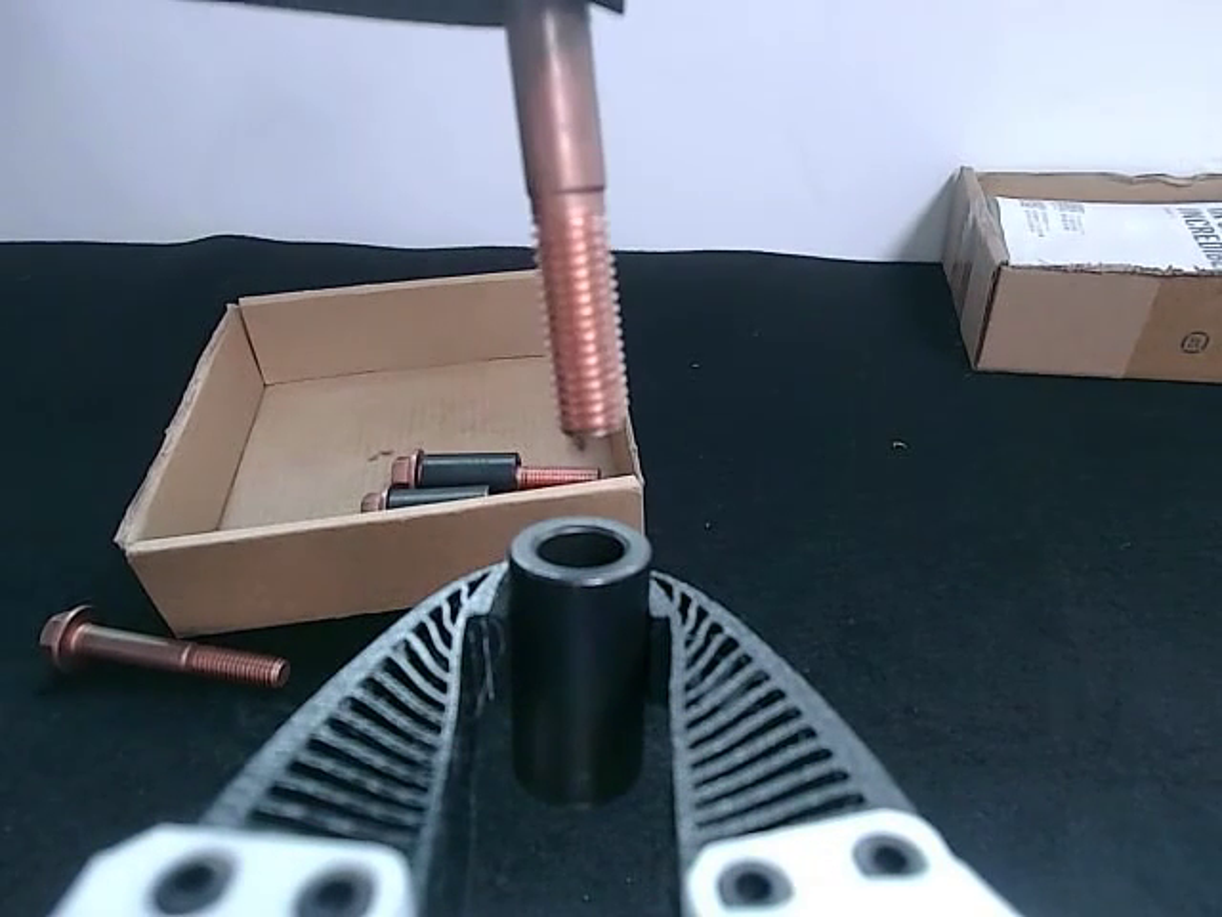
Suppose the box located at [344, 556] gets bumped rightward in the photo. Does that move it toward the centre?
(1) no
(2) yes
2
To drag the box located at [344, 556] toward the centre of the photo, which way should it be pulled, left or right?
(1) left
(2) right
2
